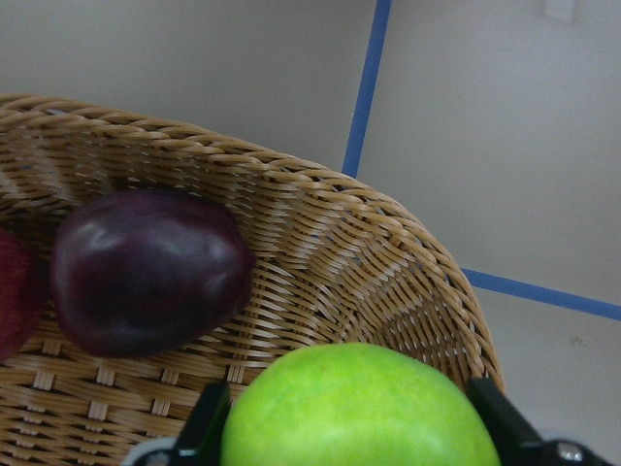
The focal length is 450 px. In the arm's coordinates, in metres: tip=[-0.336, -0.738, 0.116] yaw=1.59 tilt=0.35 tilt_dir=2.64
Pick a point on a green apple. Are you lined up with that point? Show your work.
Green apple: at (359, 402)
Going straight down, the gripper lands at: (346, 396)
Error right in the picture ≈ -0.005 m, after correcting for the viewing angle (in raw pixels, the point is right of the landing spot)
Error up in the picture ≈ 0.003 m
Picture right, in the arm's axes = (cos(yaw), sin(yaw)) = (cos(1.59), sin(1.59)) = (-0.019, 1.000)
Picture up, in the arm's axes = (-sin(yaw), cos(yaw)) = (-1.000, -0.019)
Move = error right × picture right + error up × picture up = -0.005 × (-0.019, 1.000) + 0.003 × (-1.000, -0.019) = (-0.003, -0.005) m
New position = tip + move = (-0.336, -0.738) + (-0.003, -0.005) = (-0.339, -0.743) m
Distance to move = √((-0.003)² + (-0.005)²) = 0.006 m
Lined up (within 0.02 m)? 0.006 < 0.02, so yes
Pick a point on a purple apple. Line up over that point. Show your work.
Purple apple: at (147, 273)
Going straight down, the gripper lands at: (346, 396)
Error right in the picture ≈ -0.076 m
Error up in the picture ≈ 0.047 m
Picture right, in the arm's axes = (cos(yaw), sin(yaw)) = (cos(1.59), sin(1.59)) = (-0.019, 1.000)
Picture up, in the arm's axes = (-sin(yaw), cos(yaw)) = (-1.000, -0.019)
Move = error right × picture right + error up × picture up = -0.076 × (-0.019, 1.000) + 0.047 × (-1.000, -0.019) = (-0.046, -0.077) m
New position = tip + move = (-0.336, -0.738) + (-0.046, -0.077) = (-0.382, -0.815) m
Distance to move = √((-0.046)² + (-0.077)²) = 0.090 m
Already lined up (within 0.02 m)? 0.090 ≥ 0.02, so no
